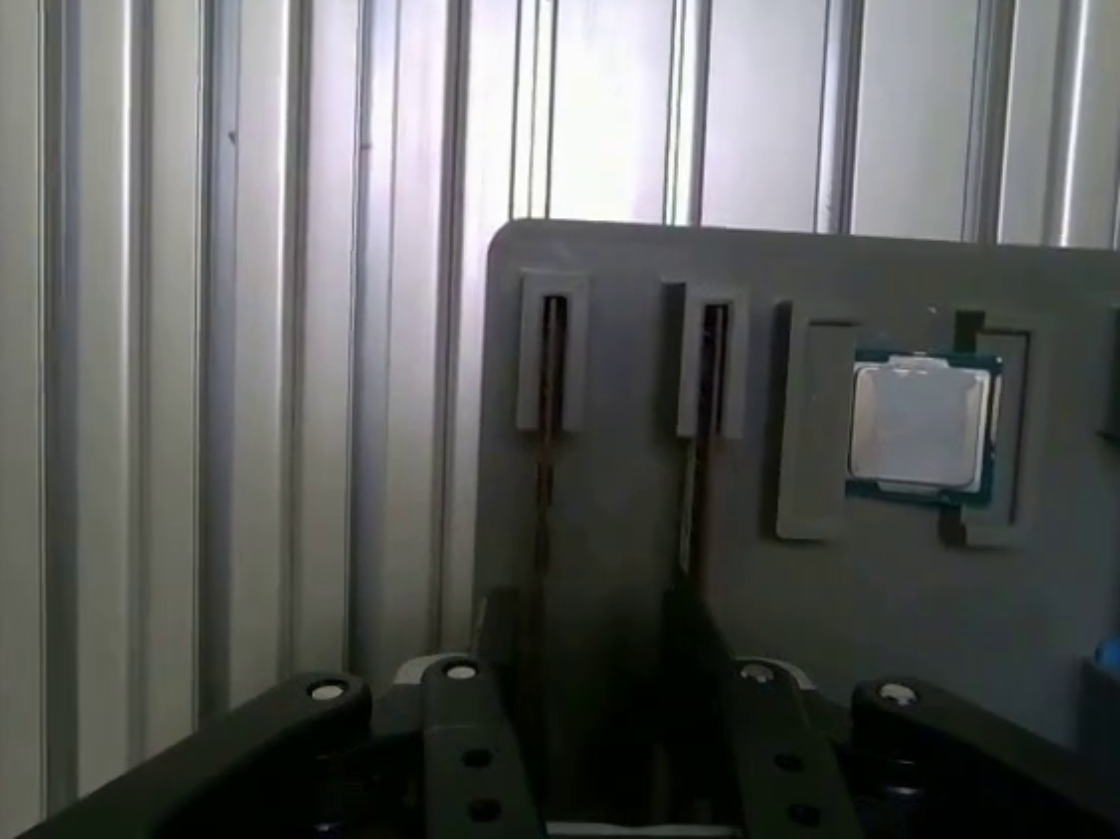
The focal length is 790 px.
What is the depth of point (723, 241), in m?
0.195
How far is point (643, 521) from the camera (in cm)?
19.8
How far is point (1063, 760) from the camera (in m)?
0.090
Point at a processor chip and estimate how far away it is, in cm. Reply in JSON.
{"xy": [922, 426], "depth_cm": 19.0}
